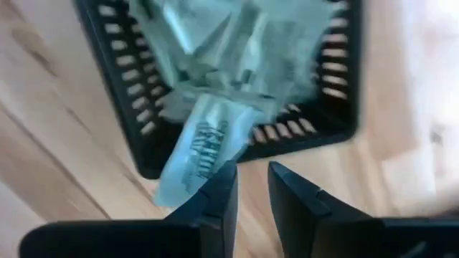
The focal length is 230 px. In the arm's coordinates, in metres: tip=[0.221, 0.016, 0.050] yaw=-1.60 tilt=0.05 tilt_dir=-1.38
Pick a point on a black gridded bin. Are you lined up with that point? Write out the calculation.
Black gridded bin: pixel (314, 124)
Where the gripper would land: (252, 155)
Offset right in the picture ≈ 0.036 m
Offset up in the picture ≈ 0.013 m
Picture right, in the arm's axes = (cos(yaw), sin(yaw)) = (cos(-1.60), sin(-1.60)) = (-0.029, -1.000)
Picture up, in the arm's axes = (-sin(yaw), cos(yaw)) = (1.000, -0.029)
Move = offset right × picture right + offset up × picture up = 0.036 × (-0.029, -1.000) + 0.013 × (1.000, -0.029) = (0.012, -0.036) m
New position = tip + move = (0.221, 0.016) + (0.012, -0.036) = (0.233, -0.020) m
Length of the move = √(0.012² + (-0.036)²) = 0.038 m
Lined up (within 0.02 m)? 0.038 ≥ 0.02, so no
